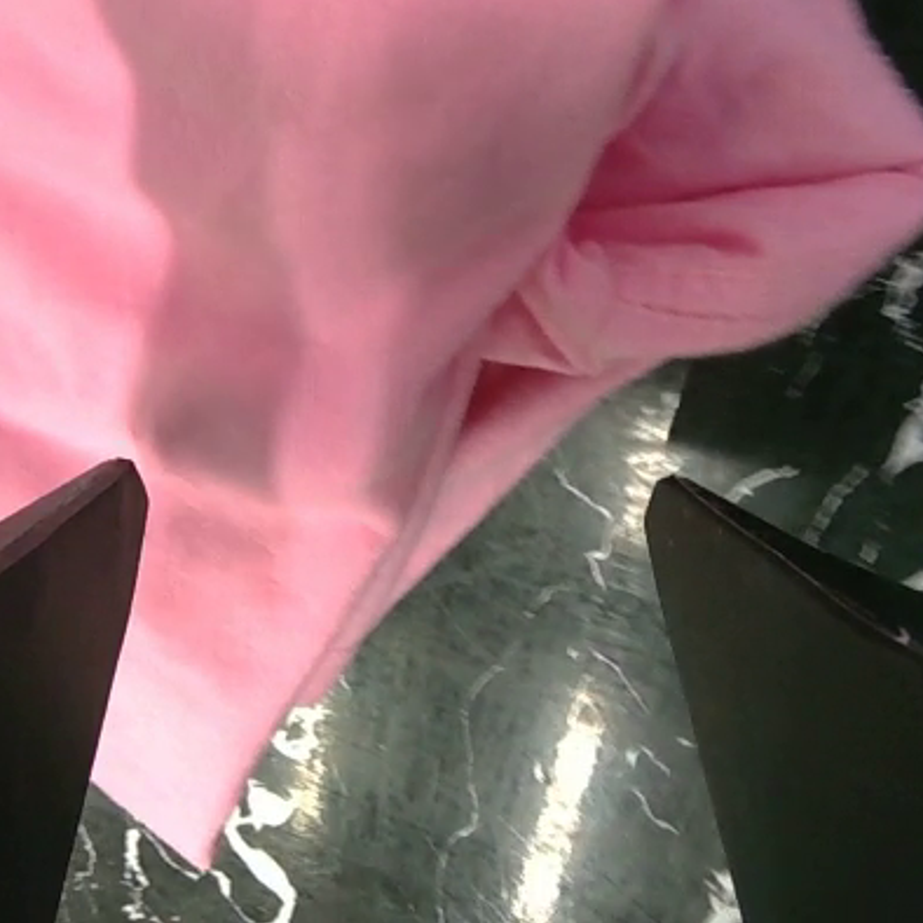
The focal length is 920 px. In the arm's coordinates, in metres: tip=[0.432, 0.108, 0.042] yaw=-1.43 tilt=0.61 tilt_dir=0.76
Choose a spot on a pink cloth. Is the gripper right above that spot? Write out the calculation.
Pink cloth: pixel (277, 153)
Spot straight below the gripper: (387, 494)
Error right in the picture: about -0.005 m
Error up in the picture: about 0.057 m
Picture right, in the arm's axes = (cos(yaw), sin(yaw)) = (cos(-1.43), sin(-1.43)) = (0.140, -0.990)
Picture up, in the arm's axes = (-sin(yaw), cos(yaw)) = (0.990, 0.140)
Move = error right * picture right + error up * picture up = -0.005 * (0.140, -0.990) + 0.057 * (0.990, 0.140) = (0.056, 0.013) m
New position = tip + move = (0.432, 0.108) + (0.056, 0.013) = (0.488, 0.121) m
Length of the move = sqrt(0.056^2 + 0.013^2) = 0.057 m
Lined up (within 0.02 m)? 0.057 >= 0.02, so no
